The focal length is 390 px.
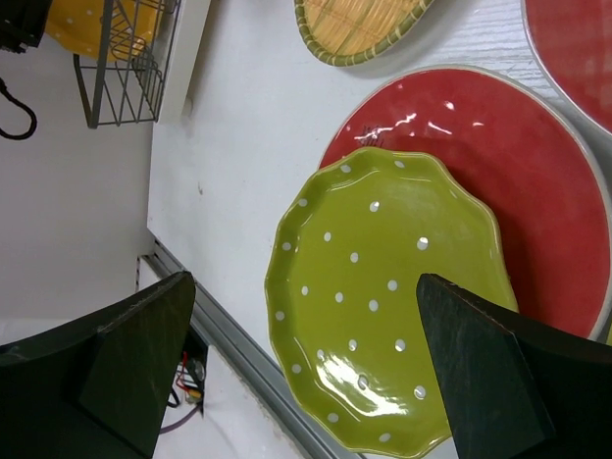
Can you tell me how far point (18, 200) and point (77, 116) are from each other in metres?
0.188

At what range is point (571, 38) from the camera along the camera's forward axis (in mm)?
174

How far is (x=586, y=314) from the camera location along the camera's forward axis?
168mm

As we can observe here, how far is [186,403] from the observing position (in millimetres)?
637

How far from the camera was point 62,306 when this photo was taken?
2.598ft

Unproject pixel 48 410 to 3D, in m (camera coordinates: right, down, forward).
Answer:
(-0.045, 0.032, 0.067)

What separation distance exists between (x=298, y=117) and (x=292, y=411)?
302 mm

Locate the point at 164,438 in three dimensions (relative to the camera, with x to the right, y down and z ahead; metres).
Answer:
(-0.278, 0.412, 0.754)

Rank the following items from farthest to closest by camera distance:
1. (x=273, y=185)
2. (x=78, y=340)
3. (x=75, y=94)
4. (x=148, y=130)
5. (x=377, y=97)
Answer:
(x=148, y=130) → (x=75, y=94) → (x=273, y=185) → (x=377, y=97) → (x=78, y=340)

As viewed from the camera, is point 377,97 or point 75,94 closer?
point 377,97

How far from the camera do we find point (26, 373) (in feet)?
0.204

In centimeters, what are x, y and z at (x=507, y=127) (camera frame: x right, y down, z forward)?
(10.4, -5.3, 19.8)

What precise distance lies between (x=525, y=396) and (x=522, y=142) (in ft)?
0.509

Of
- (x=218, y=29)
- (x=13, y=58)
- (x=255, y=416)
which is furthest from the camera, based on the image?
(x=13, y=58)

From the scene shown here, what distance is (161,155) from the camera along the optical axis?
29.15 inches

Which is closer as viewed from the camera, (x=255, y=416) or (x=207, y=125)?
(x=255, y=416)

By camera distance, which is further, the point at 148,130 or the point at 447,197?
the point at 148,130

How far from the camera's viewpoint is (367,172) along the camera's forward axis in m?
0.270

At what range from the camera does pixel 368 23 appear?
0.285m

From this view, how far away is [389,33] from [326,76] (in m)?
0.096

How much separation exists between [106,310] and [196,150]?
52.7cm

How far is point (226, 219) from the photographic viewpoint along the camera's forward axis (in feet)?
1.688

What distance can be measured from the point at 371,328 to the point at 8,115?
730mm
